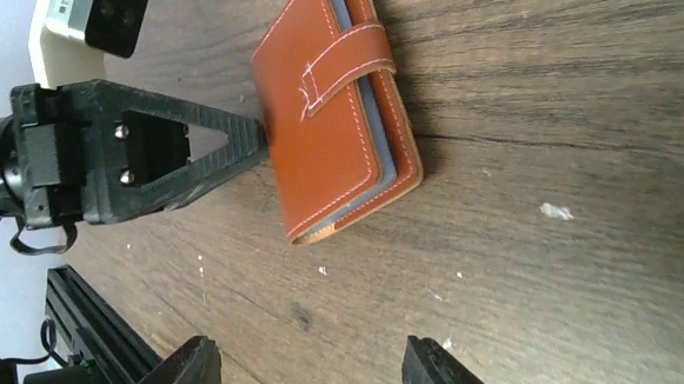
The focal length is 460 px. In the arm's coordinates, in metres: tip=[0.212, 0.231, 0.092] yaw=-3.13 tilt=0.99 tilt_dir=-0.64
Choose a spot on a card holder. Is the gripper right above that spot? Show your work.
Card holder: pixel (316, 66)
Spot straight below the gripper: (509, 323)
Gap right in the image ≈ -0.064 m
Gap up in the image ≈ 0.097 m
Image right, in the arm's axes = (cos(yaw), sin(yaw)) = (cos(-3.13), sin(-3.13)) = (-1.000, -0.012)
Image up, in the arm's axes = (-sin(yaw), cos(yaw)) = (0.012, -1.000)
Move = gap right × image right + gap up × image up = -0.064 × (-1.000, -0.012) + 0.097 × (0.012, -1.000) = (0.065, -0.096) m
New position = tip + move = (0.212, 0.231) + (0.065, -0.096) = (0.277, 0.135) m
Length of the move = √(0.065² + (-0.096)²) = 0.116 m
Lined up (within 0.02 m)? 0.116 ≥ 0.02, so no
